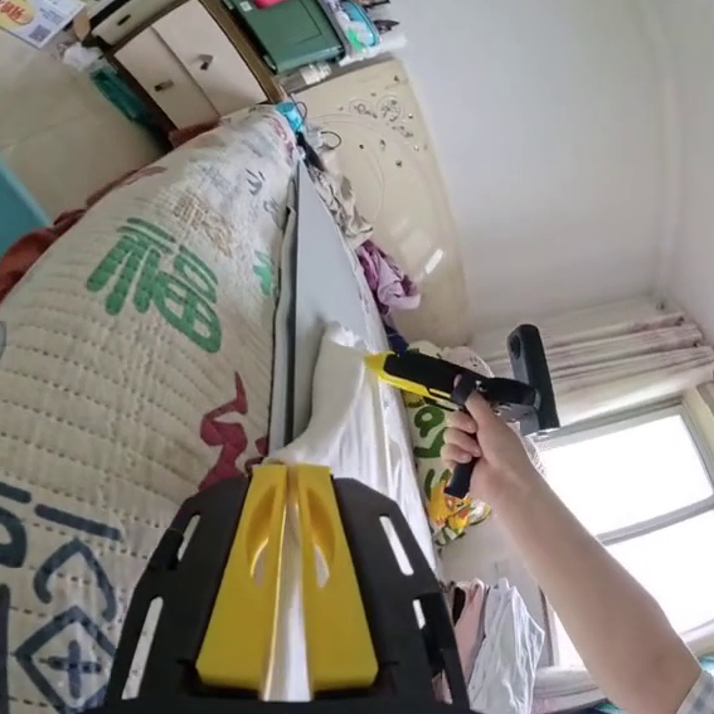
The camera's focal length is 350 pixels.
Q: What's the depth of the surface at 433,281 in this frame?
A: 98.6 in
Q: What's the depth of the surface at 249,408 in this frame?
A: 10.0 in
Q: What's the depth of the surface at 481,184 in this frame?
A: 81.0 in
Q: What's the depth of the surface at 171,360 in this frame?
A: 7.6 in
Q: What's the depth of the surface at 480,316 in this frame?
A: 108.9 in
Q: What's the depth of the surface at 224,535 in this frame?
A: 3.0 in
